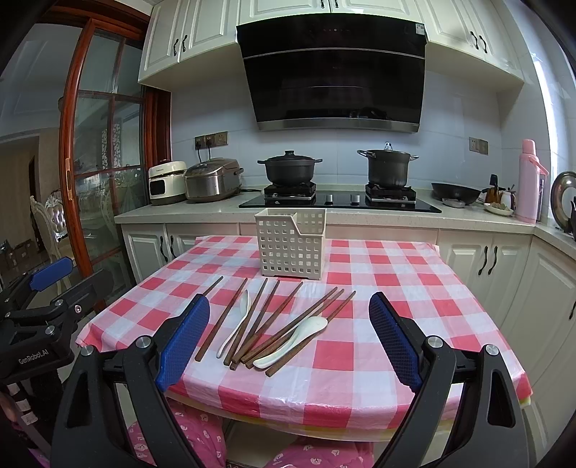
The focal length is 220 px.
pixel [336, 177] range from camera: 49.0in
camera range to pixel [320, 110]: 39.9in
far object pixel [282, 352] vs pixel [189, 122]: Pixel [189, 122]
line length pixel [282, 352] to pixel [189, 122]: 61.4in
